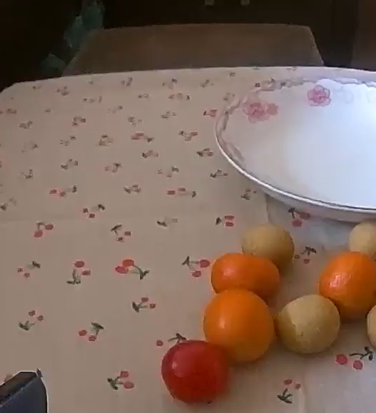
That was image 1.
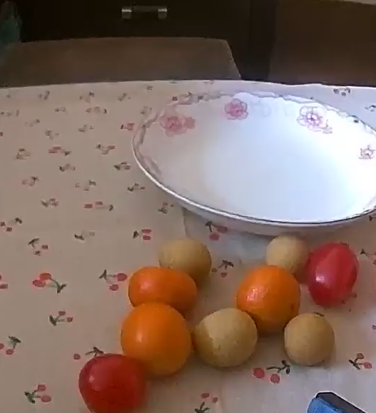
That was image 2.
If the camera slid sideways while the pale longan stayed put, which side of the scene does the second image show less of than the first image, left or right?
Left.
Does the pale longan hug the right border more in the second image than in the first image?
No.
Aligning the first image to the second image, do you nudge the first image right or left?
Left.
